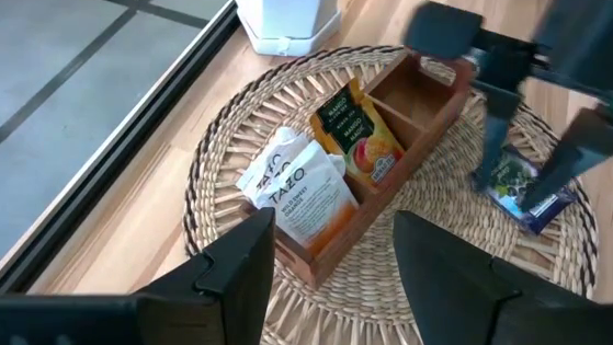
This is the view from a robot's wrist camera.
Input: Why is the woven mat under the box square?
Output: The woven mat is actually round, not square.
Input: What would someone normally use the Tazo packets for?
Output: Making a cup of tea
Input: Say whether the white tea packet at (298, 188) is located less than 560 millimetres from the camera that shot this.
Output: yes
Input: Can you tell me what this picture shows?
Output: A wooden box holding several tea packets sits on a round woven mat, with another packet lying on the mat and dark gripper fingers reaching in from the edges.
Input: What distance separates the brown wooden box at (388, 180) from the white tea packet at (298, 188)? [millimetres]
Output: about 83 millimetres
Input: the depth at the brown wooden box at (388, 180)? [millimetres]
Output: about 294 millimetres
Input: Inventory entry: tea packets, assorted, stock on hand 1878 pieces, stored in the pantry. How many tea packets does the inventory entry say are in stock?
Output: 1878 pieces
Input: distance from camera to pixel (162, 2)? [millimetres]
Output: about 2005 millimetres
